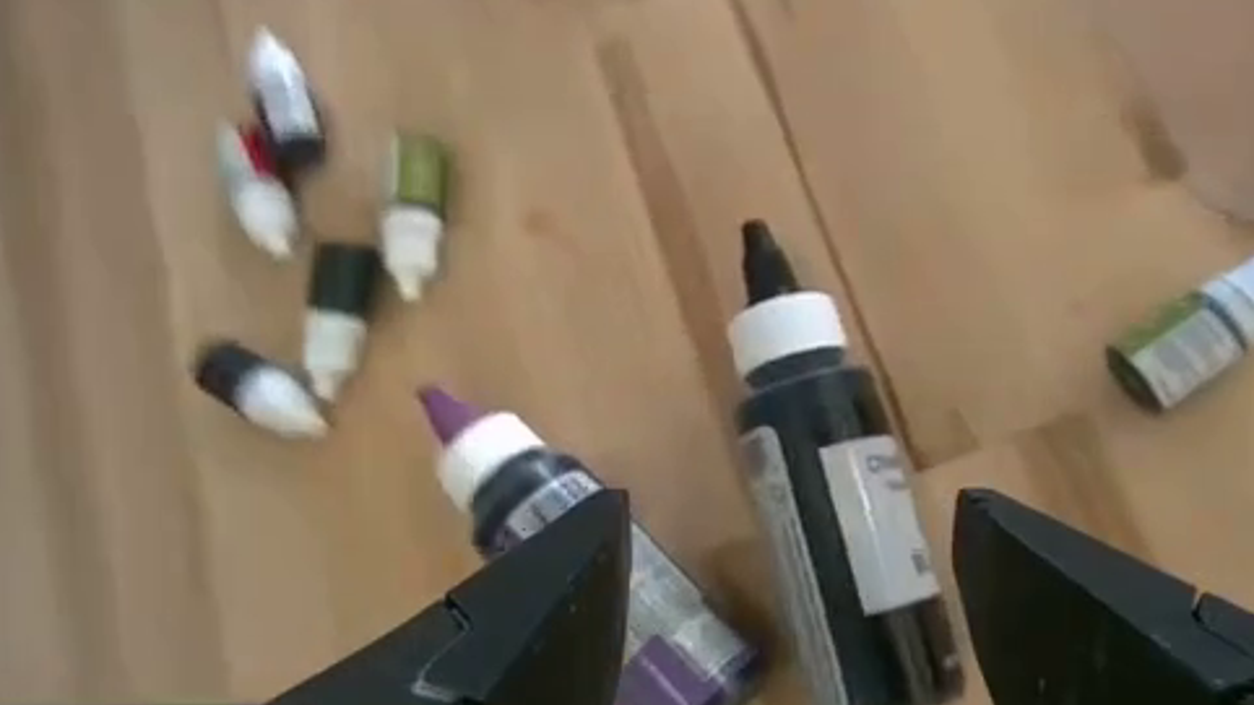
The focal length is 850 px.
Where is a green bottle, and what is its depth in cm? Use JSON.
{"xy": [1203, 331], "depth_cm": 18.0}
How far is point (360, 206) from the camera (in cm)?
27.7
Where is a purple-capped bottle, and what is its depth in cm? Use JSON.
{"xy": [669, 617], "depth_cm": 20.4}
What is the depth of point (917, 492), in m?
0.211
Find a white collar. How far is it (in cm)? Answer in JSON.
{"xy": [789, 331], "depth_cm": 19.6}
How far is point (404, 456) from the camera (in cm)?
25.8
